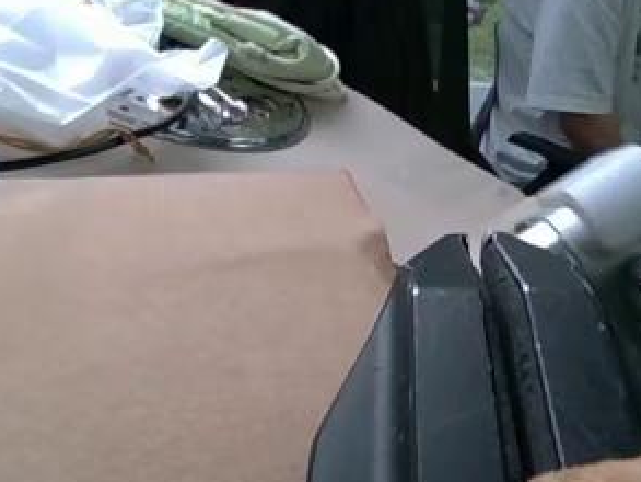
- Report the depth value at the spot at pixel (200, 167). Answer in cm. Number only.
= 52.1
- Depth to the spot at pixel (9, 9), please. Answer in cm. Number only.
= 48.6
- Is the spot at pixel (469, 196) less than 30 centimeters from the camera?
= no
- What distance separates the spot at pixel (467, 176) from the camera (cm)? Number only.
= 69.2
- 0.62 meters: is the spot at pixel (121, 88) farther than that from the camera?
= no
